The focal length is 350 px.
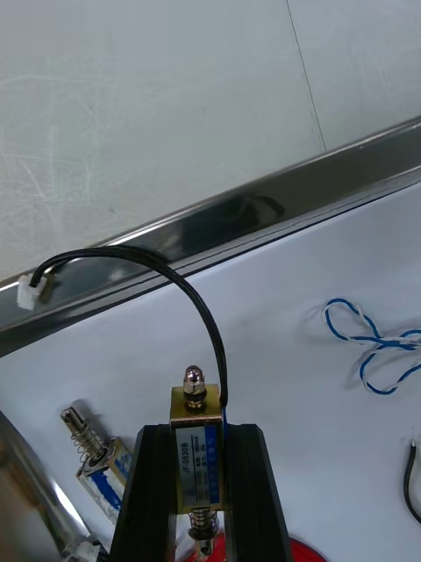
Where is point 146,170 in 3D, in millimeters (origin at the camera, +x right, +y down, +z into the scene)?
(-18, -34, 114)

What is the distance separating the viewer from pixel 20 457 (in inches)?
5.39

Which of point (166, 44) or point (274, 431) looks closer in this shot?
point (166, 44)

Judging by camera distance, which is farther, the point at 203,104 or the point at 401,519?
the point at 401,519

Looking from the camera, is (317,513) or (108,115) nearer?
(108,115)

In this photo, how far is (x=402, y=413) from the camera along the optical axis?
0.446 feet

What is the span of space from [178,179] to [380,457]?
0.138 m

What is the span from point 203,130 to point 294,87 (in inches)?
1.24

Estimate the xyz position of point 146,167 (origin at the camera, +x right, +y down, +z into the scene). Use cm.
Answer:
(-1.9, -3.5, 11.4)

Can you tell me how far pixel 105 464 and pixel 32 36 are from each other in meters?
0.148

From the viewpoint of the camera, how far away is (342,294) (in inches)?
4.85

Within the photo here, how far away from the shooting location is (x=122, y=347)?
0.129 meters

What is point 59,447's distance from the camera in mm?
141

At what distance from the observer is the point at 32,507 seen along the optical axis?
0.138 metres

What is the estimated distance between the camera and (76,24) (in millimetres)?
104

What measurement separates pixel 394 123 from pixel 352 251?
0.043 meters

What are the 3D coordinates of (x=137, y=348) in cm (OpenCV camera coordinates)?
(-2.4, 2.8, 12.9)

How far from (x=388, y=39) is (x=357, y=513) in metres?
0.182

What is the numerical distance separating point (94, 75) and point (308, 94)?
6.8 cm

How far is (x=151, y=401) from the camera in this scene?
135 mm

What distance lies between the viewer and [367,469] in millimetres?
143
